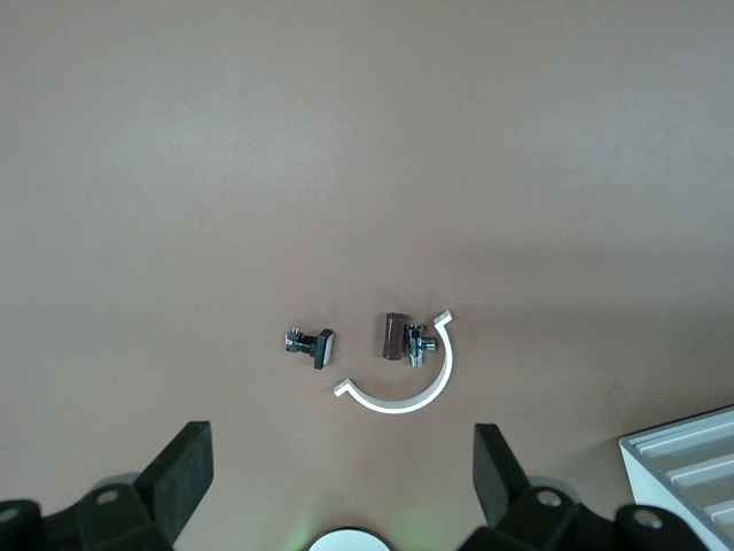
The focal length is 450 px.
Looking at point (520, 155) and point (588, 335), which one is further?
point (588, 335)

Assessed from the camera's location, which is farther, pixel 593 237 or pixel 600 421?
pixel 600 421

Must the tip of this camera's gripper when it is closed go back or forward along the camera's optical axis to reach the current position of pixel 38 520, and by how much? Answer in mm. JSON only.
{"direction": "back", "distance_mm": 59}

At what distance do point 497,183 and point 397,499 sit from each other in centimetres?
49.6

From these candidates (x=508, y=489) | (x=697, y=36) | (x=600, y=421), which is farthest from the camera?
(x=600, y=421)

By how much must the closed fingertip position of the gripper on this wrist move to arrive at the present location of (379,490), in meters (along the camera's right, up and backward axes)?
(0.023, -0.263, -0.521)

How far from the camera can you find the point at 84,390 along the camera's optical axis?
664 mm

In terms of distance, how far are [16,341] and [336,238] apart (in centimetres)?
50.1

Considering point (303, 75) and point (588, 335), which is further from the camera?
point (588, 335)

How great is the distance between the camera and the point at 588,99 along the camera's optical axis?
1.857ft

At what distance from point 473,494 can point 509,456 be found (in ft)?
2.085

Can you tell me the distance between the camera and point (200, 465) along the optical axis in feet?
0.468

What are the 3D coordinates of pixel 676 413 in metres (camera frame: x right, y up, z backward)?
(0.450, -0.196, -0.649)

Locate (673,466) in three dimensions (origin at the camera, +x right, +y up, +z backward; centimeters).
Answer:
(41.9, -25.7, -60.8)

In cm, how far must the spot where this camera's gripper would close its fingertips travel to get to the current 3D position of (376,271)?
45.9

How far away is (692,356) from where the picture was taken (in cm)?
63.0

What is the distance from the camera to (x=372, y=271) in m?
0.617

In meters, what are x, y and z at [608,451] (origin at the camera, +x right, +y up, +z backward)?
(0.357, -0.257, -0.663)

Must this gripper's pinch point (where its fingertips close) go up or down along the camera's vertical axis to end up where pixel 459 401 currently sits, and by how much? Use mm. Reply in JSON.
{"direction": "down", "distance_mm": 115}

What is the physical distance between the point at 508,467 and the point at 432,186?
1.663ft

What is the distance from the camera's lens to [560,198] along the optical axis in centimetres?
59.1

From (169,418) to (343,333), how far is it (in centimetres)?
30.0

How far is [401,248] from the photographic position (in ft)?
2.001

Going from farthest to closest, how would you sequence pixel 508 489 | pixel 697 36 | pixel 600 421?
pixel 600 421, pixel 697 36, pixel 508 489

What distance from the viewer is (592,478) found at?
0.672 meters

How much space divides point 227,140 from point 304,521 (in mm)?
584

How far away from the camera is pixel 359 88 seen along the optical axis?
1.872ft
